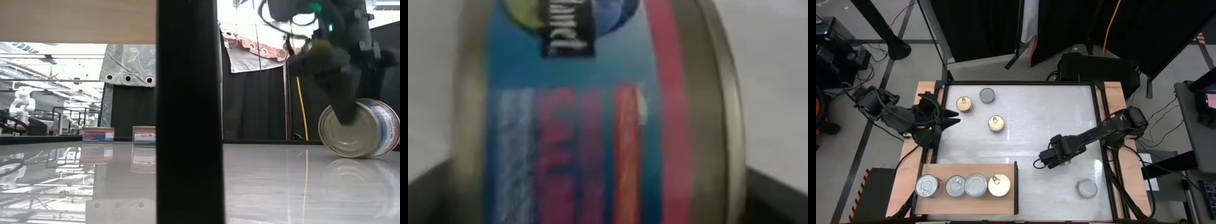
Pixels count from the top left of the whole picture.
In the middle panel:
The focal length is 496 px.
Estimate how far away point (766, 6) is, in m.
0.159
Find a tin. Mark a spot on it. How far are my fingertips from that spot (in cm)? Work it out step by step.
Where the fingertips would meet: pixel (600, 170), depth: about 10.9 cm
Tin: pixel (594, 159), depth: about 7.7 cm
Ahead = object depth - fingertip depth = 7.7 - 10.9 = -3.2 cm
Right of the fingertips: about -0.4 cm
Down from the fingertips: about -0.7 cm
Total distance = sqrt(ahead^2 + right^2 + down^2) = sqrt((-3.2)^2 + (-0.4)^2 + (-0.7)^2) = 3.3 cm
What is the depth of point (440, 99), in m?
0.150
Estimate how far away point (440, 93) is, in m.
0.149
